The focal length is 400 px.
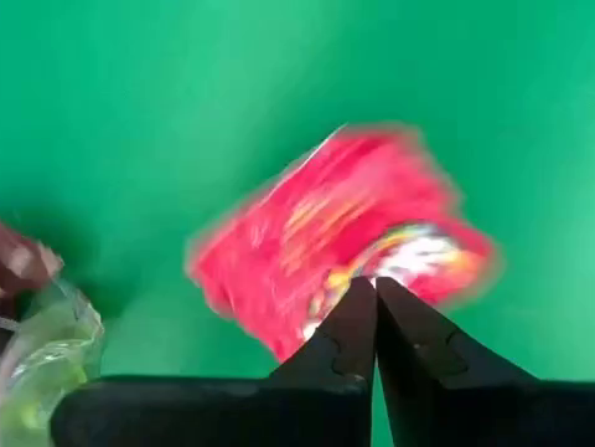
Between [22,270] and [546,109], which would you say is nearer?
[22,270]

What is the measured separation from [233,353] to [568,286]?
12.3 cm

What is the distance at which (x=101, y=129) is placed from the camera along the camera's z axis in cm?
12.6

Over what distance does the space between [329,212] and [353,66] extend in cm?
4.7

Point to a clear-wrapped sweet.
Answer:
[9, 324]

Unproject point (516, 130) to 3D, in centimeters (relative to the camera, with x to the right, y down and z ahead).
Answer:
(7.5, -3.2, 13.3)

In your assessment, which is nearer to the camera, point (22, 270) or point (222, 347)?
point (22, 270)

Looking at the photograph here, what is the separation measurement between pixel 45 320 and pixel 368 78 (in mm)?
120

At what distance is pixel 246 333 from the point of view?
13.7 centimetres

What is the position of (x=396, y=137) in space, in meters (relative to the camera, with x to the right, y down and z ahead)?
(0.032, -0.028, 0.130)

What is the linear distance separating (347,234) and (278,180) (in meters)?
0.03

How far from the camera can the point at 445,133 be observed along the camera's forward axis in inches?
5.17

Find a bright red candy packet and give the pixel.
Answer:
(331, 242)

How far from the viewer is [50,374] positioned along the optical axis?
0.11 metres

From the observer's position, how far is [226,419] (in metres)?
0.04

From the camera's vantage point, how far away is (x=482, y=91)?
0.13 metres

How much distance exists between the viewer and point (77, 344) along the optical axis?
11.8 cm

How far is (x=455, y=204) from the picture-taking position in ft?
0.44

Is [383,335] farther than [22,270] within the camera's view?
No
